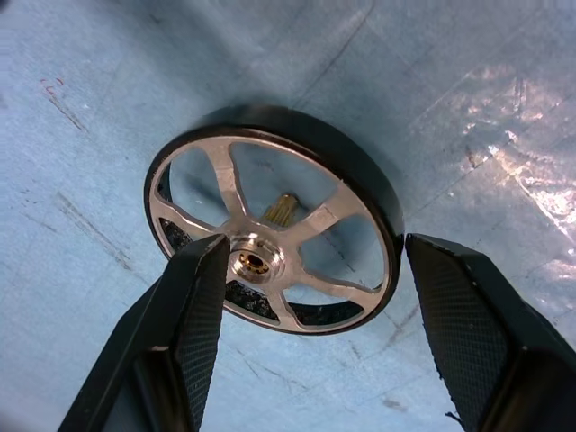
- depth reading for point 517,245 (cm): 11.4
- point 482,256 depth (cm): 7.9
- depth at point 95,291 (cm): 17.1
- point 382,179 range from camera (cm): 10.6
- camera range to point 110,339 (cm): 6.5
- depth reading for point 82,225 (cm): 15.1
- depth at point 356,110 (cm): 10.3
- line length point 356,110 to point 110,339 (cm): 8.5
